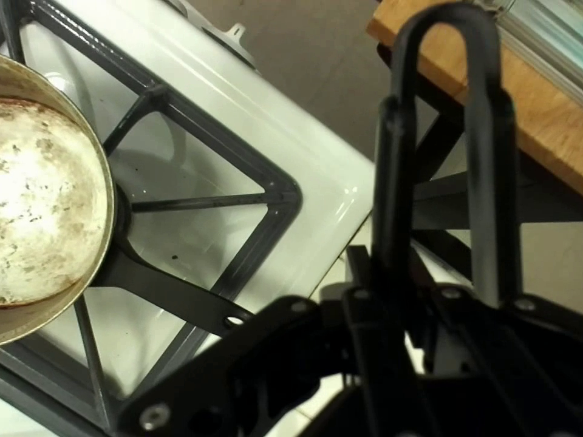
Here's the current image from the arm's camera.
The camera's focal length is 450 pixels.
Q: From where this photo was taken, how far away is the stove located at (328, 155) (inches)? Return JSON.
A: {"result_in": 13.6}
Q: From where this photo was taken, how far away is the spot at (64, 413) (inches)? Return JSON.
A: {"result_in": 12.8}
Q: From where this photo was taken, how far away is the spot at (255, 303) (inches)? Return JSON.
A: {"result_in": 13.4}
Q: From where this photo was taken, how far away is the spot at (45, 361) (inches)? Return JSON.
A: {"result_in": 12.9}
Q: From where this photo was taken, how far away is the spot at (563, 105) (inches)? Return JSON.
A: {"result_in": 15.9}
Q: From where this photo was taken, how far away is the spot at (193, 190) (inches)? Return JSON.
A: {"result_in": 14.4}
